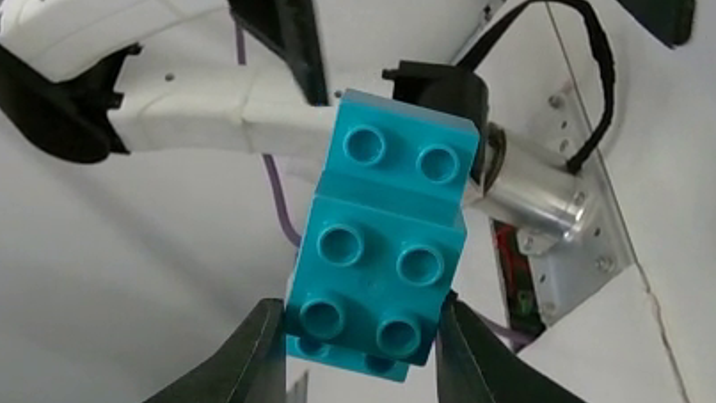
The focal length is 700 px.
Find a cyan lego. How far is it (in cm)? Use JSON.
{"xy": [386, 233], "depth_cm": 13.8}
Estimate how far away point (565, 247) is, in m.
0.527
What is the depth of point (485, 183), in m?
0.506
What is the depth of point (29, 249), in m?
1.098
